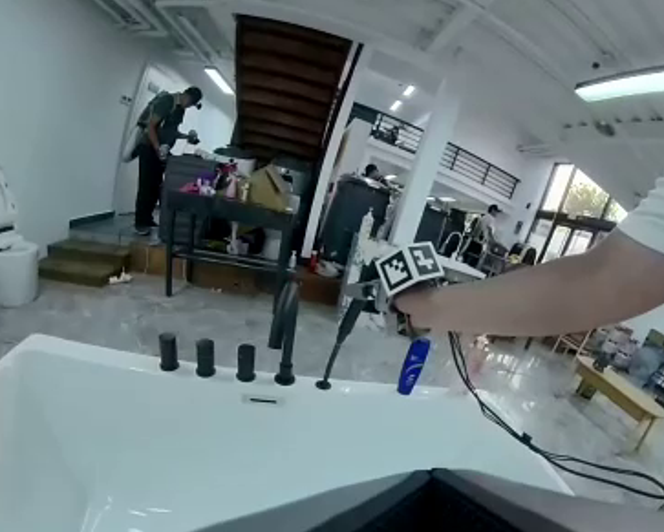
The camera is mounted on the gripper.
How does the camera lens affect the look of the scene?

The wide-angle view makes the room look tilted and its straight lines look bent.

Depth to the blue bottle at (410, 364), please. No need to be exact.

71 centimeters

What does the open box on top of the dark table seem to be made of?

Cardboard

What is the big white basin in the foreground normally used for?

It is a bathtub, used for bathing.

